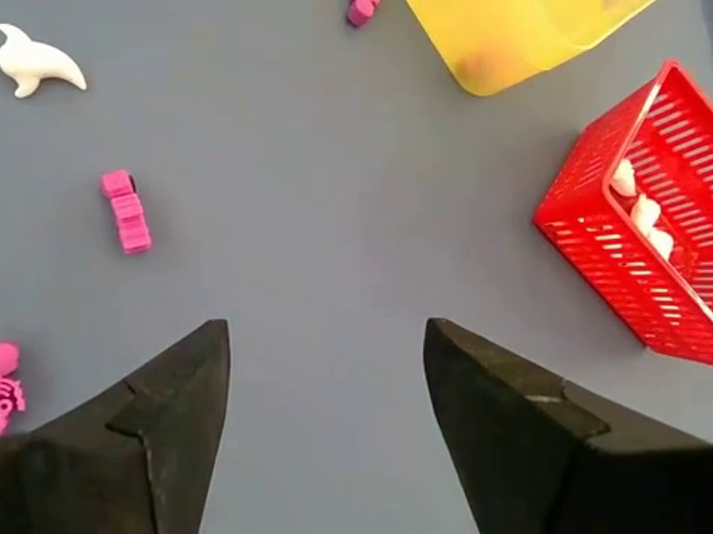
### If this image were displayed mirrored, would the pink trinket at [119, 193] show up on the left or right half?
Right.

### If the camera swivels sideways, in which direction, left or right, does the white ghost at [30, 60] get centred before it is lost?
Left.

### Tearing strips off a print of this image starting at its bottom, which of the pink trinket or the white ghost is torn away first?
The pink trinket.

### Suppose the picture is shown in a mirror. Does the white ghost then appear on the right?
Yes.

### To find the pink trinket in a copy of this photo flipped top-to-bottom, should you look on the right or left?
Left.

